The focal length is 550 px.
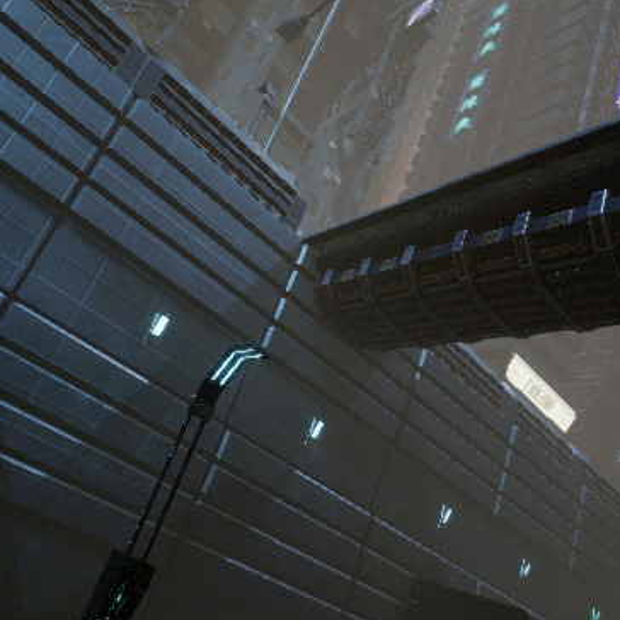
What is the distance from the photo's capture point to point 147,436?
1191 cm

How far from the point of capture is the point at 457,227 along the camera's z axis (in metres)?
13.1

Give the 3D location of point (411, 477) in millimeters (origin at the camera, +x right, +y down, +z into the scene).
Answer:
(3186, 5556, 18282)

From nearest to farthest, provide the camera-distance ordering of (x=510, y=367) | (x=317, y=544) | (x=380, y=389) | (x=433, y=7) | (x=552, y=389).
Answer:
(x=317, y=544)
(x=380, y=389)
(x=433, y=7)
(x=510, y=367)
(x=552, y=389)

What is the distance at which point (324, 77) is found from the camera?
45300mm

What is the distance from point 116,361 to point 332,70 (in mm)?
38568

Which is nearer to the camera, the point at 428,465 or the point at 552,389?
the point at 428,465

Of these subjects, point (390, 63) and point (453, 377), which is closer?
point (453, 377)

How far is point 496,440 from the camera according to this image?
21.5 meters

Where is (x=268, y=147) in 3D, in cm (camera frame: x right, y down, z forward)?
(-164, -573, 1998)

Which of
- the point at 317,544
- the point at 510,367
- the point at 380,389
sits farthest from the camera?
the point at 510,367

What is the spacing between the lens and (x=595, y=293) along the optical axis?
11748 millimetres

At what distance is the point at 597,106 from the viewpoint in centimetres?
5667

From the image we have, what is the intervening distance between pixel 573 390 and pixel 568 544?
1736 inches

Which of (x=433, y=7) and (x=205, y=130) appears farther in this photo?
(x=433, y=7)

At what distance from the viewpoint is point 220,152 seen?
1499 cm

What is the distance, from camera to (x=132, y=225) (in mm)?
12446

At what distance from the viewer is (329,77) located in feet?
148

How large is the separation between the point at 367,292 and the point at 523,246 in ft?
13.2

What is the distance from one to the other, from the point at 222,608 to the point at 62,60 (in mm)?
13454

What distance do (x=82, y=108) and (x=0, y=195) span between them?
284 cm

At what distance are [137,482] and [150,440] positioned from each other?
999 millimetres

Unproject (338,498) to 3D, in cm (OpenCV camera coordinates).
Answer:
(73, 546, 1567)
